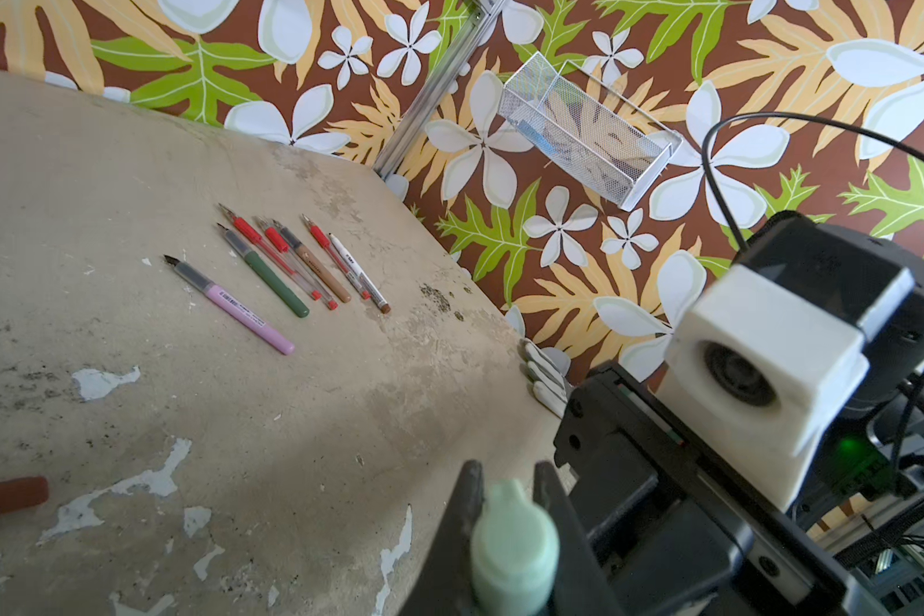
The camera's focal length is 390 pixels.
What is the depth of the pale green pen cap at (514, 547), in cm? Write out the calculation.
True size: about 1.4 cm
Opposite edges: (470, 547), (558, 547)
Size in the image = 558 - 470 = 88 px
Depth = focal length * true size / size in the image = 390 * 1.4 / 88 = 6.2 cm
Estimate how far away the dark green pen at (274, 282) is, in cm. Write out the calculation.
True size: about 12.8 cm
Opposite edges: (219, 224), (306, 315)
Size in the image = sqrt((306 - 219)^2 + (315 - 224)^2) = 126 px
Depth = focal length * true size / size in the image = 390 * 12.8 / 126 = 39.6 cm
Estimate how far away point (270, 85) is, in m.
0.578
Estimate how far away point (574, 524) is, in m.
0.071
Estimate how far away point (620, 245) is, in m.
0.710
